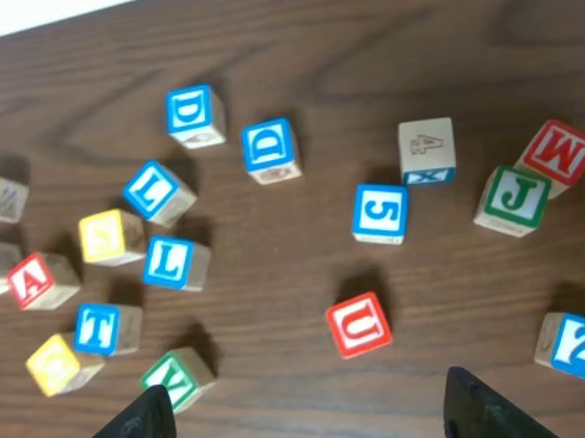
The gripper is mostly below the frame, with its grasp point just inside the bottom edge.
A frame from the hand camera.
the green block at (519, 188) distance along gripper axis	17.2 centimeters.
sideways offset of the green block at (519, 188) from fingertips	12.3 centimeters to the right.
